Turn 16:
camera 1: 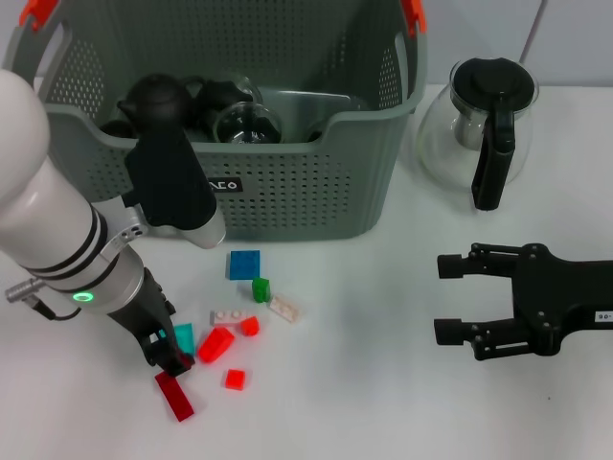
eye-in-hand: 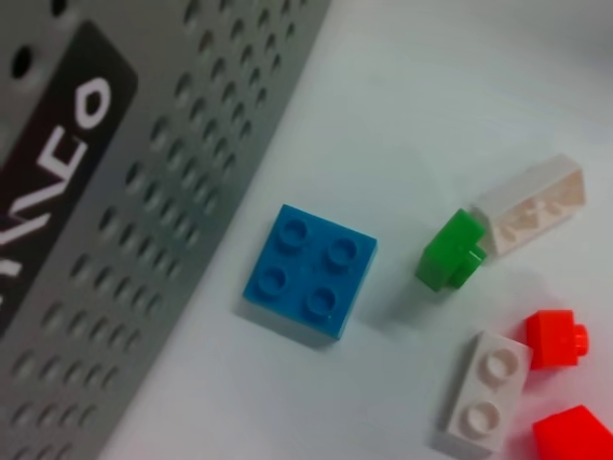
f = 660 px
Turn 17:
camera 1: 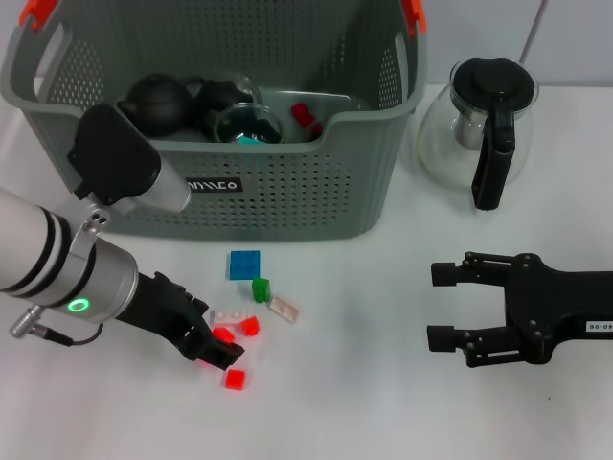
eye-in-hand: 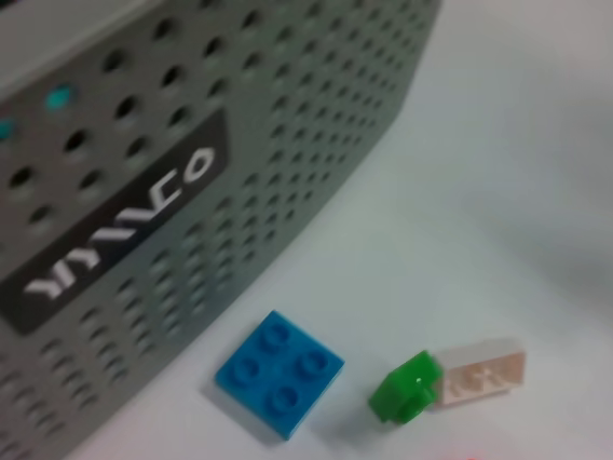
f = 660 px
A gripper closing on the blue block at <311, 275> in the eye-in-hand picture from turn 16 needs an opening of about 0.031 metres.
